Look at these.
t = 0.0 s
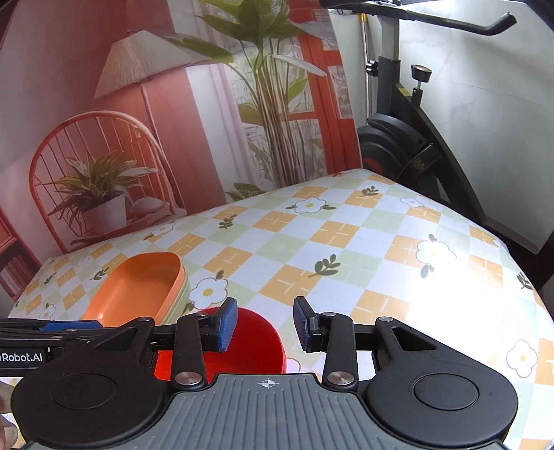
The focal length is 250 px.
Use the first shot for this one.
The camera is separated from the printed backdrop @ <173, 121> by 55 cm.
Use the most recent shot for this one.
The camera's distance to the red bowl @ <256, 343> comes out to 21 cm.
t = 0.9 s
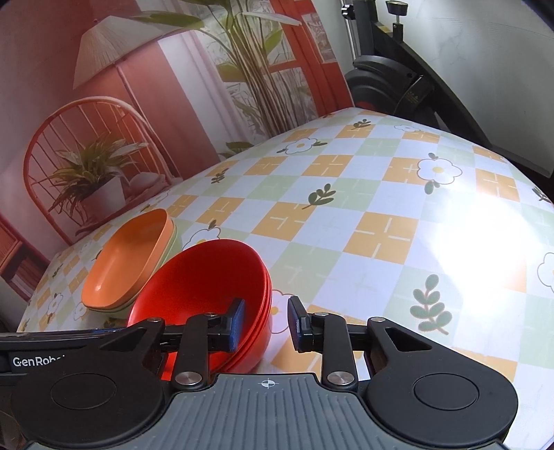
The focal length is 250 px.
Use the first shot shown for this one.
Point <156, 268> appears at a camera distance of 35 cm.
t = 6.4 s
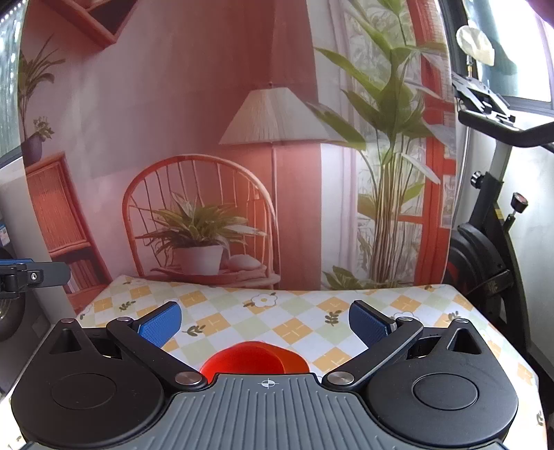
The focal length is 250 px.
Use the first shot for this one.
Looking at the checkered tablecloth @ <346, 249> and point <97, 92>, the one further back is point <97, 92>.
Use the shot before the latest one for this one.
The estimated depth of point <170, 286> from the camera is 19 cm.
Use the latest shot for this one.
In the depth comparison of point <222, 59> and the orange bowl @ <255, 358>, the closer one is the orange bowl @ <255, 358>.
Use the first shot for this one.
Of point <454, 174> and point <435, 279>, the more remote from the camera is point <454, 174>.
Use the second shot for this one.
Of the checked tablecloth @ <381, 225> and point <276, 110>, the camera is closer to the checked tablecloth @ <381, 225>.
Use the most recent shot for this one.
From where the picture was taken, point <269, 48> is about 45 cm away.
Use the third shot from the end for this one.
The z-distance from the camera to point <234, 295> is 32 cm.
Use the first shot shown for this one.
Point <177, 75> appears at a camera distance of 49 cm.
